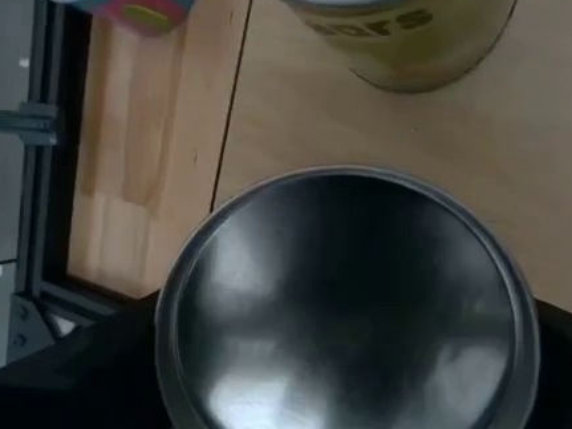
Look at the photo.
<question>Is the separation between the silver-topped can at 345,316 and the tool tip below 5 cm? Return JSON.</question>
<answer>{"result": true}</answer>
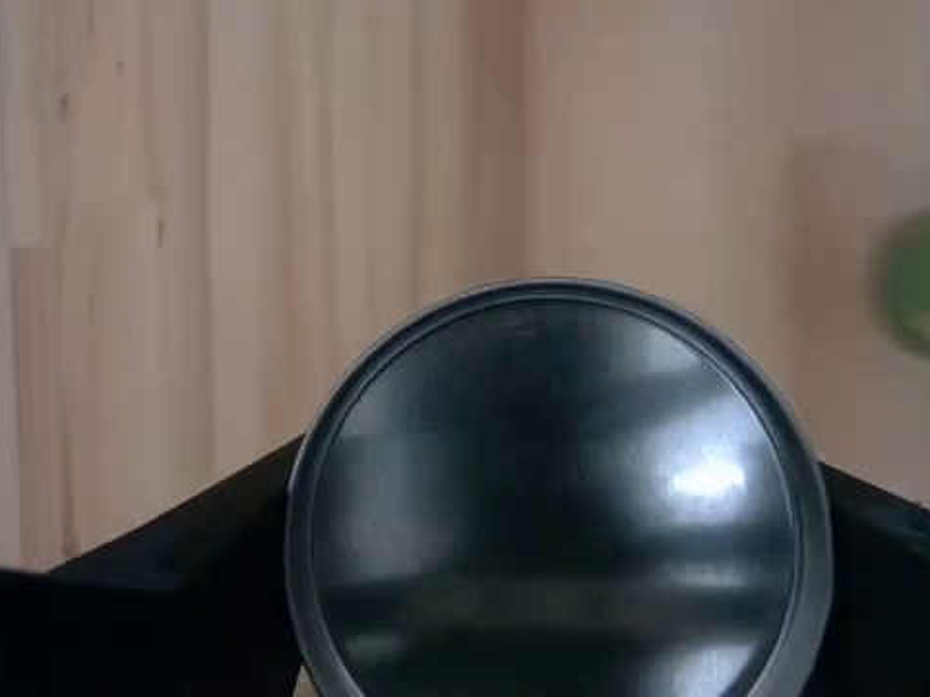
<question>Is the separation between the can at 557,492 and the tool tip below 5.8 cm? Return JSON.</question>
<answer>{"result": true}</answer>
